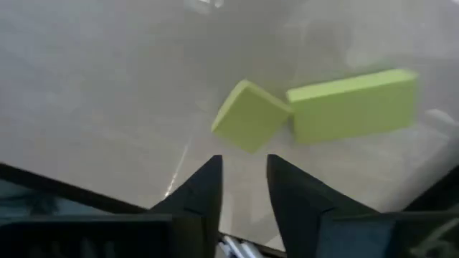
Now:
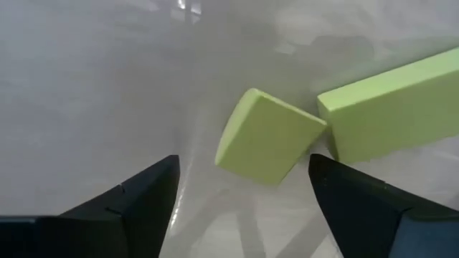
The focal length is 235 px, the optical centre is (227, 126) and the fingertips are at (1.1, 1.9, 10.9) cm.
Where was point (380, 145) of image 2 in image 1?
[329, 132]
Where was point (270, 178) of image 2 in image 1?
[249, 147]
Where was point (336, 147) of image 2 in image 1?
[295, 130]
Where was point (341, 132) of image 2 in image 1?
[299, 120]
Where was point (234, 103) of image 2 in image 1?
[231, 87]
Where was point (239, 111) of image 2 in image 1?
[231, 96]
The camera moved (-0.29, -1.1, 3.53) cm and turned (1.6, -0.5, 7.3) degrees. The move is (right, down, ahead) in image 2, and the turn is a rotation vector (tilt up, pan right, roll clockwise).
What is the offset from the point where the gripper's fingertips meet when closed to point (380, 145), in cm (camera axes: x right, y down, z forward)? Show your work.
Same point in image 1: (329, 132)
Lens distortion: small
With the camera's turn undone = (329, 132) rotated by (-1.6, 0.5, -7.3) degrees = (332, 125)
Shift in x = 332 - 380 = -48 px
Pixels from centre = 332 - 227 = 105 px
Depth = (focal length × move right - pixels from centre × move ahead) / shift = (235 × (-0.29) - 105 × 3.53) / (-48) = (-68.15 - 370.65) / (-48) = -438.8 / (-48) = 9.1 cm
Right of the camera = (x - centre x) × depth / focal length = (380 - 227) × 9.1 / 235 = 5.9 cm
Down from the camera = (y - centre y) × depth / focal length = (145 - 126) × 9.1 / 235 = 0.7 cm
From the fingertips = (right, down, depth) - fingertips = (5.9, 0.7, 9.1) - (1.1, 1.9, 10.9) = (4.8, -1.2, -1.8) cm
Between the fingers? maybe
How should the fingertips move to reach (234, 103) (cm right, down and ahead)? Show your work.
Same point in image 1: (231, 87)
Lens distortion: small, but the shift is too small to rely on once the turn is undone
Depth ≈ 10.2 cm
Right of the camera = (x - centre x) × depth / focal length = (234 - 227) × 10.2 / 235 = 0.3 cm
Down from the camera = (y - centre y) × depth / focal length = (103 - 126) × 10.2 / 235 = -1.0 cm
From the fingertips = (right, down, depth) - fingertips = (0.3, -1.0, 10.2) - (1.1, 1.9, 10.9) = (-0.8, -2.9, -0.7) cm
Between the fingers? no
